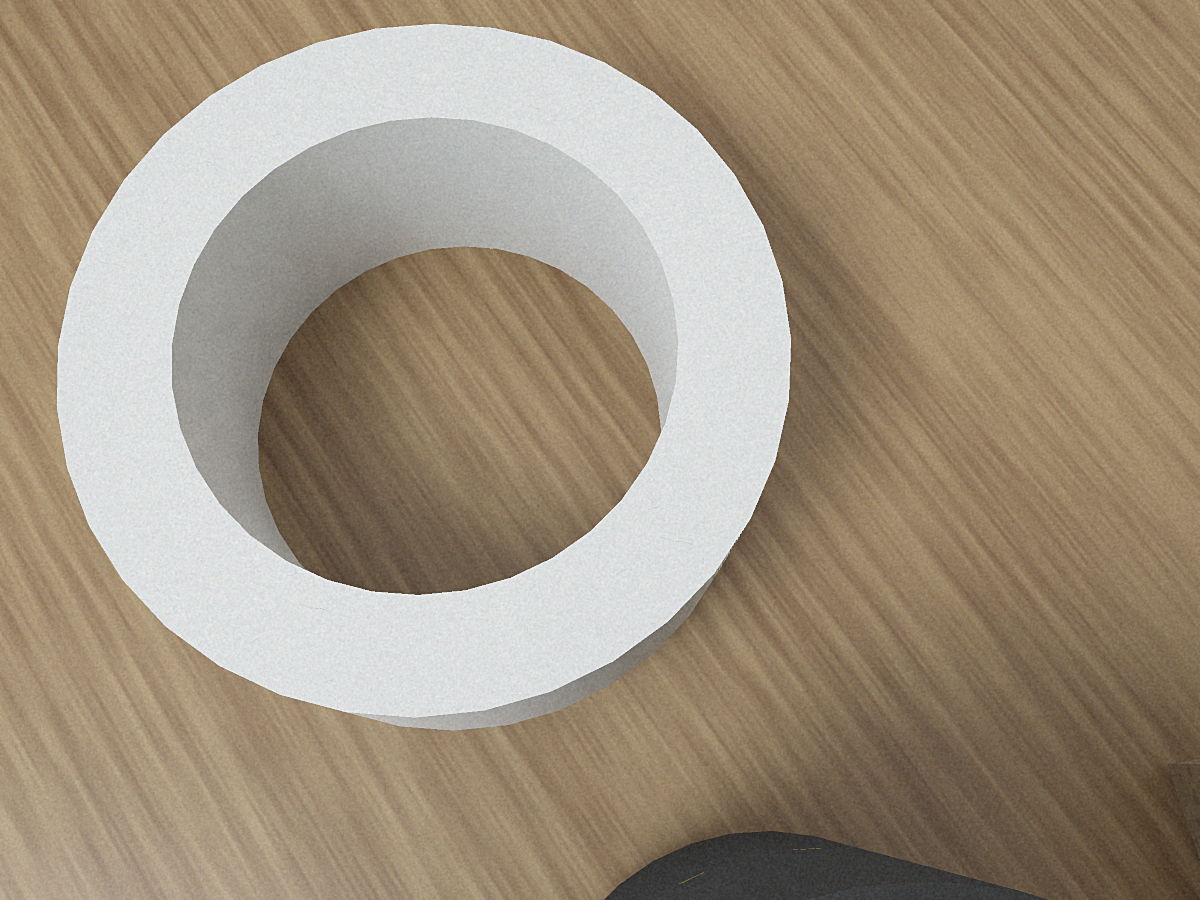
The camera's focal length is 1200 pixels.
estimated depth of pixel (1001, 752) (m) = 0.212
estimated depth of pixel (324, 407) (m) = 0.228
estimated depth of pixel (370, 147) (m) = 0.196
